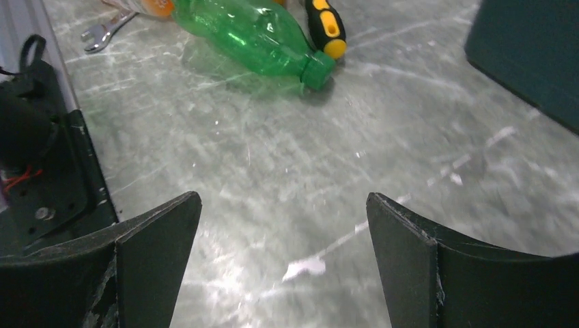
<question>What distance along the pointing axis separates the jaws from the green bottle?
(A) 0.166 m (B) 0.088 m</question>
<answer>A</answer>
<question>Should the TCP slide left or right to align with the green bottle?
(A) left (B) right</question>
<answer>A</answer>
